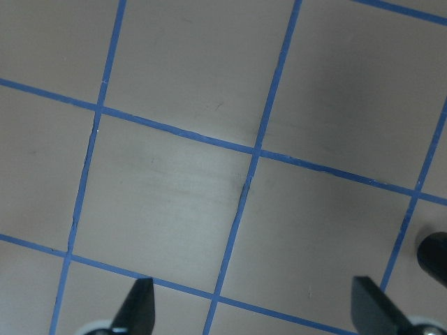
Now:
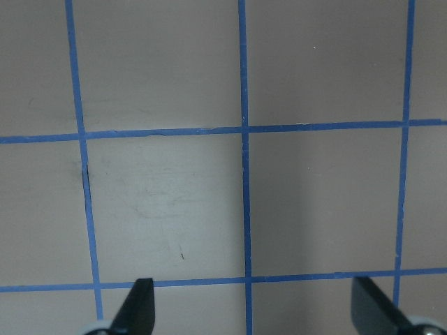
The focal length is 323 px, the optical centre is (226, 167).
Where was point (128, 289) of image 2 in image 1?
[243, 310]
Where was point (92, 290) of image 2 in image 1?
[209, 300]
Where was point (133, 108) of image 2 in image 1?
[315, 141]
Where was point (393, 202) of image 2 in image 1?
out of view
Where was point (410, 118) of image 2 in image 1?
out of view
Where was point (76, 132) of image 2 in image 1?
[252, 146]
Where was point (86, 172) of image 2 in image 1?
[248, 187]
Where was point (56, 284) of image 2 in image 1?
[176, 283]
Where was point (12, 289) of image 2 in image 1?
[132, 274]
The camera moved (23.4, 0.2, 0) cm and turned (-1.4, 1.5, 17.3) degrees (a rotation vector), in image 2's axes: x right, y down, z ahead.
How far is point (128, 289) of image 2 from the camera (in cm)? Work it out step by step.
In image 1: (243, 310)
Lens distortion: small
Without the rotation = (243, 310) rotated by (1.4, -1.5, -17.3) degrees = (275, 290)
Disparity in x = 275 − 128 = 147 px
Pixels from centre = 275 − 226 = 49 px
Depth = (focal length × move right − pixels from centre × move ahead) / disparity = (323 × 23.4 − 49 × 0) / 147 = (7558.2 − 0) / 147 = 7558.2 / 147 = 51.4 cm
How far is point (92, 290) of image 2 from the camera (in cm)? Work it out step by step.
In image 1: (209, 300)
Lens distortion: small
Without the rotation = (209, 300) rotated by (1.4, -1.5, -17.3) degrees = (240, 291)
Disparity in x = 240 − 92 = 148 px
Pixels from centre = 240 − 226 = 14 px
Depth = (focal length × move right − pixels from centre × move ahead) / disparity = (323 × 23.4 − 14 × 0) / 148 = (7558.2 − 0) / 148 = 7558.2 / 148 = 51.1 cm
